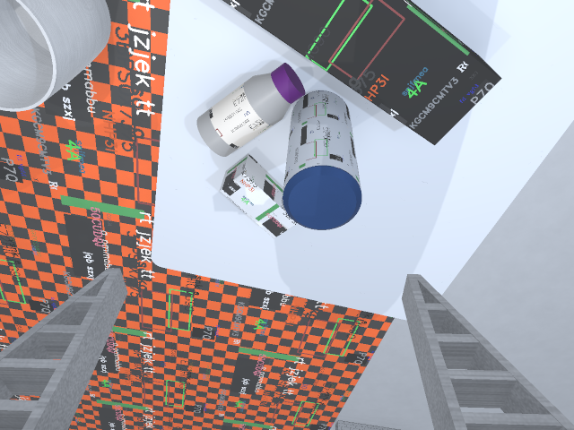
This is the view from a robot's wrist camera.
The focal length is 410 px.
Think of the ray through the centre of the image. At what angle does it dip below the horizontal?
52°.
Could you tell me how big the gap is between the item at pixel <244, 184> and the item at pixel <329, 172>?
5 cm.
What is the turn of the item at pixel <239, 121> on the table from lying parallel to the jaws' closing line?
37°.
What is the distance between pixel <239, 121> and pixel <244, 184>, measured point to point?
7 cm.
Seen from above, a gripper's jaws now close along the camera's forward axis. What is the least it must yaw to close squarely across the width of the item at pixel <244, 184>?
49°.
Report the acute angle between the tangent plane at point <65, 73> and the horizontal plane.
89°.
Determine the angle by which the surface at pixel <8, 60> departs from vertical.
2°.
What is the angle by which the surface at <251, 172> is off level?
90°.
